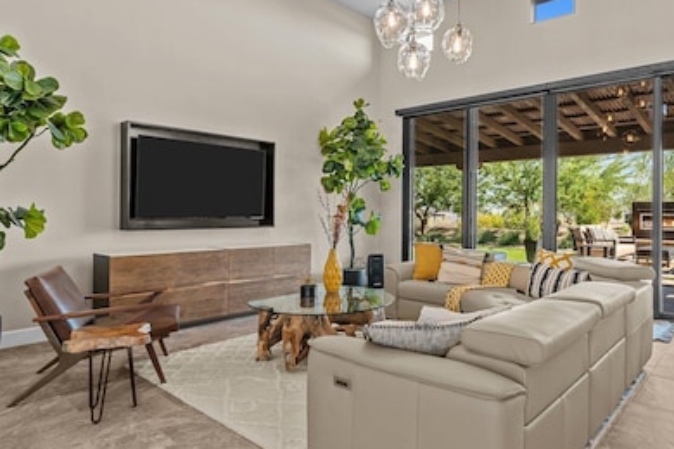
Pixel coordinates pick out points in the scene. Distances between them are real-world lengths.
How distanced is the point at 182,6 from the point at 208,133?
1414 mm

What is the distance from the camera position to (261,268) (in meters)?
5.59

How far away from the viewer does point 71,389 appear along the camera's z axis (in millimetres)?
3439

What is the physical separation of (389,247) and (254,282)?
9.09ft

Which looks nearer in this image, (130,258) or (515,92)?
(130,258)

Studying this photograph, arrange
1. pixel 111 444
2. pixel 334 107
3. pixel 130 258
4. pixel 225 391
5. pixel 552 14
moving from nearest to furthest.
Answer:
pixel 111 444 < pixel 225 391 < pixel 130 258 < pixel 552 14 < pixel 334 107

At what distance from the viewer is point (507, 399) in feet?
4.84

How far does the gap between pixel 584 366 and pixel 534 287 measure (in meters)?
2.16

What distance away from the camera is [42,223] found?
406 centimetres

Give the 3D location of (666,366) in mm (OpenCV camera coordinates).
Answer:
(2542, 1101, 3420)

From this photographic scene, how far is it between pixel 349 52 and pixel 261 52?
5.23 feet

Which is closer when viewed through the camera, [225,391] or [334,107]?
[225,391]

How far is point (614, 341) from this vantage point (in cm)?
240

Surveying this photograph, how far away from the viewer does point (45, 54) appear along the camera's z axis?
4.72 m

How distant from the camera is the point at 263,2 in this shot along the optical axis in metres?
6.26

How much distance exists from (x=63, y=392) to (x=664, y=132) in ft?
19.3

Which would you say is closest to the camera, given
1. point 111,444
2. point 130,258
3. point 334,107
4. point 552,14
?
point 111,444

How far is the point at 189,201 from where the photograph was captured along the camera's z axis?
555cm

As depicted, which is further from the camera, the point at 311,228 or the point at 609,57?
the point at 311,228

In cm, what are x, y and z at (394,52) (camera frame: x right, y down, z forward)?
(97, -278, 768)

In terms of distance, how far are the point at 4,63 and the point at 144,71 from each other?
169 centimetres

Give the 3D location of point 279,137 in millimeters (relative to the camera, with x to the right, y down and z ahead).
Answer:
(-713, -1147, 6442)

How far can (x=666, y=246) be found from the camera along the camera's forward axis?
16.0 ft
